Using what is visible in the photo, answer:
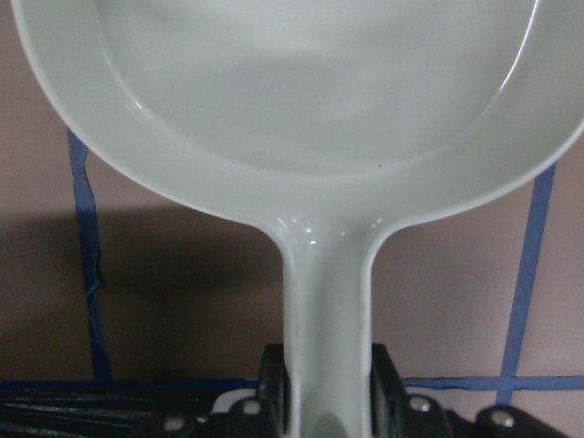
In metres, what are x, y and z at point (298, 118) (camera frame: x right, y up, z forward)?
(0.002, 0.045, 0.191)

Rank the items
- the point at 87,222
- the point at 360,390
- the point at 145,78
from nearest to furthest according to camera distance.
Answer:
the point at 360,390
the point at 145,78
the point at 87,222

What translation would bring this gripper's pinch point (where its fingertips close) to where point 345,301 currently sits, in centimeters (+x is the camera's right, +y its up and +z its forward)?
(0.5, 3.1, -2.1)

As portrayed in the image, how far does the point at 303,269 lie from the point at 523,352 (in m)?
0.180

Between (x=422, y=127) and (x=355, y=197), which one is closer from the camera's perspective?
(x=355, y=197)

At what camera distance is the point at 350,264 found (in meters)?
0.143

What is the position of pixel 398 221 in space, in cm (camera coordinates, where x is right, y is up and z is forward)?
(3.6, -0.1, 14.6)

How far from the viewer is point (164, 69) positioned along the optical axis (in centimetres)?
18.0

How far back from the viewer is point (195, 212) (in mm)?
222

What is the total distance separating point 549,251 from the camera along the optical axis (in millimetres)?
234

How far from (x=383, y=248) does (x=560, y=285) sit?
0.343ft

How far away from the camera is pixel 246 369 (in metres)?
0.246

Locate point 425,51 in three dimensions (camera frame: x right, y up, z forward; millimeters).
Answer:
(59, 75, 189)

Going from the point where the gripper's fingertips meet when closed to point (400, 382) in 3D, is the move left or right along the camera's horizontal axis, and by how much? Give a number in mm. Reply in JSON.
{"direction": "right", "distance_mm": 20}

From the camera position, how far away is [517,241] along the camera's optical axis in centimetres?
23.2

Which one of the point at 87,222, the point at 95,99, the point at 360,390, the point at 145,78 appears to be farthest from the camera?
the point at 87,222

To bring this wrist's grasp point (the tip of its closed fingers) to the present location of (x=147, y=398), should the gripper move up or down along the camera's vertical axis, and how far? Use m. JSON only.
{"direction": "down", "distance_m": 0.047}

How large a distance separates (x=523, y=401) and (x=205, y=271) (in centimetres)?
20.7

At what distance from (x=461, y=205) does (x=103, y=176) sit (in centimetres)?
17.0

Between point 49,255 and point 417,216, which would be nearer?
point 417,216

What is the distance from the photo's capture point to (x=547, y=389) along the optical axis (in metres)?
0.255

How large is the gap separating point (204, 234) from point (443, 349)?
152 mm

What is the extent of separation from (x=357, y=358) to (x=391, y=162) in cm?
9.6

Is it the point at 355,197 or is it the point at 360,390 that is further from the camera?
the point at 355,197

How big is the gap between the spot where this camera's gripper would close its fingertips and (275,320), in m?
0.082

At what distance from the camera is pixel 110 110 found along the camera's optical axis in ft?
0.536

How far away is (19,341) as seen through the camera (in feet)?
0.778
